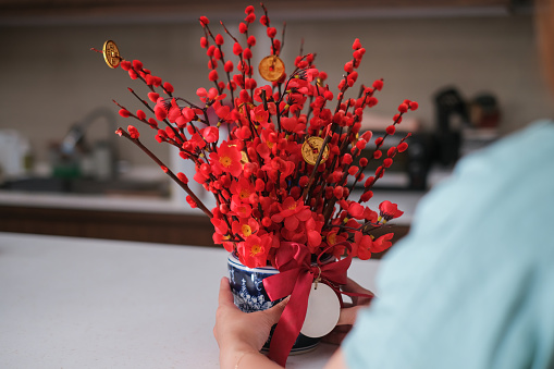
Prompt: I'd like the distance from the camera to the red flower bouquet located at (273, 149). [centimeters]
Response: 94.2

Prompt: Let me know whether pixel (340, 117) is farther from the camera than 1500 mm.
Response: No.

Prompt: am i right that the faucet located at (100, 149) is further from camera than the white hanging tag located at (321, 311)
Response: Yes.

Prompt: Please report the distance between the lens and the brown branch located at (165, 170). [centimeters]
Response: 97.6

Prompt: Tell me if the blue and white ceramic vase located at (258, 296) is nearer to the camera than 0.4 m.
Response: No.

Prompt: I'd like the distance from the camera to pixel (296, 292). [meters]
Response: 0.959

